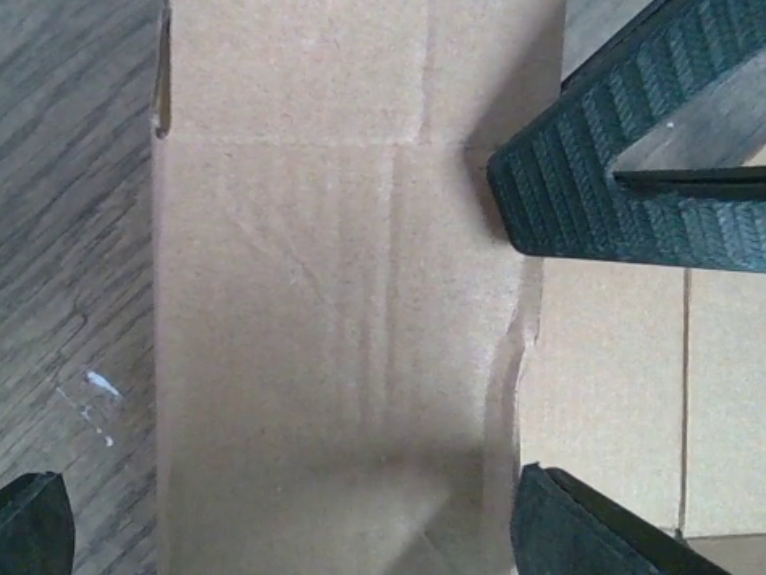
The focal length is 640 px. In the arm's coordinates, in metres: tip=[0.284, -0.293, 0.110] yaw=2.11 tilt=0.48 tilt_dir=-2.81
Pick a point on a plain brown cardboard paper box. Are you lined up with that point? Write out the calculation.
Plain brown cardboard paper box: pixel (367, 29)
Spot straight below the gripper: (293, 507)
Gap right in the picture ≈ 0.010 m
Gap up in the picture ≈ 0.070 m
Picture right, in the arm's axes = (cos(yaw), sin(yaw)) = (cos(2.11), sin(2.11)) = (-0.513, 0.858)
Picture up, in the arm's axes = (-sin(yaw), cos(yaw)) = (-0.858, -0.513)
Move = gap right · picture right + gap up · picture up = 0.010 · (-0.513, 0.858) + 0.070 · (-0.858, -0.513) = (-0.065, -0.027) m
New position = tip + move = (0.284, -0.293) + (-0.065, -0.027) = (0.219, -0.320) m
Distance to move = √((-0.065)² + (-0.027)²) = 0.070 m
Lined up (within 0.02 m)? 0.070 ≥ 0.02, so no
